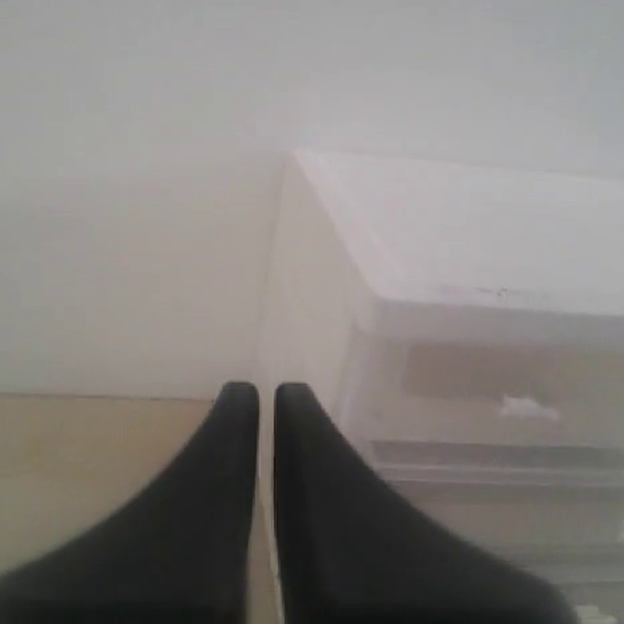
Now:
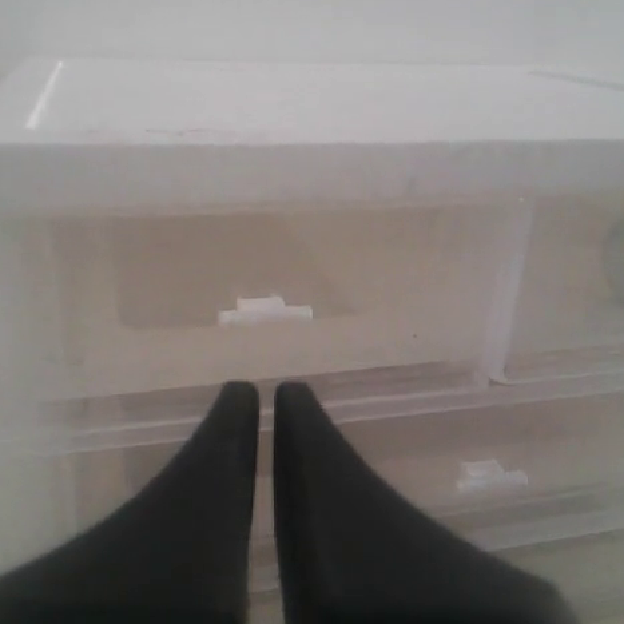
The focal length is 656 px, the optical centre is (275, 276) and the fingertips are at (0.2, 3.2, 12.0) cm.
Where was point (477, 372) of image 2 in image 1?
out of view
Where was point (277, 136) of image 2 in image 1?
[559, 301]
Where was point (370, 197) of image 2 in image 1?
[614, 347]
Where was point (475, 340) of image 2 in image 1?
out of view
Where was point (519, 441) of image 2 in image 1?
out of view
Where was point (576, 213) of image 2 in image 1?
out of view
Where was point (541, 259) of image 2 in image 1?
out of view
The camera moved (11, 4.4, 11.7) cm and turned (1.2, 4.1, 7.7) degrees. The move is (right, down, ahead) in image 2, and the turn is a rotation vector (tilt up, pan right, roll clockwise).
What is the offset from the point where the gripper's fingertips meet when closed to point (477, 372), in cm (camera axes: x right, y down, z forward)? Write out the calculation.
In image 1: out of view, so can't triangulate
Depth by eye ≈ 24.8 cm
Right of the camera = (x - centre x) * depth / focal length = (477 - 275) * 24.8 / 656 = 7.6 cm
Down from the camera = (y - centre y) * depth / focal length = (372 - 276) * 24.8 / 656 = 3.6 cm
Offset = (right, down, depth) - fingertips = (7.6, 3.6, 24.8) - (0.2, 3.2, 12.0) = (7.4, 0.4, 12.8) cm
Is that point where the fingertips would close? no
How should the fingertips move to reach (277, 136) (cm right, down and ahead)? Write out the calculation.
In image 1: (559, 301)
Lens distortion: small
With the camera's turn undone = (559, 301) rotated by (-1.2, -4.1, -7.7) degrees = (507, 280)
Shift in x = 507 - 277 = 230 px
Pixels from centre = 507 - 275 = 232 px
Depth = (focal length * move right - pixels from centre * move ahead) / shift = (656 * 11 - 232 * 11.7) / 230 = (7216 - 2714.4) / 230 = 4501.6 / 230 = 19.6 cm
Right of the camera = (x - centre x) * depth / focal length = (277 - 275) * 19.6 / 656 = 0.1 cm
Down from the camera = (y - centre y) * depth / focal length = (136 - 276) * 19.6 / 656 = -4.2 cm
Offset = (right, down, depth) - fingertips = (0.1, -4.2, 19.6) - (0.2, 3.2, 12.0) = (-0.1, -7.4, 7.6) cm
Is that point where the fingertips would close? no
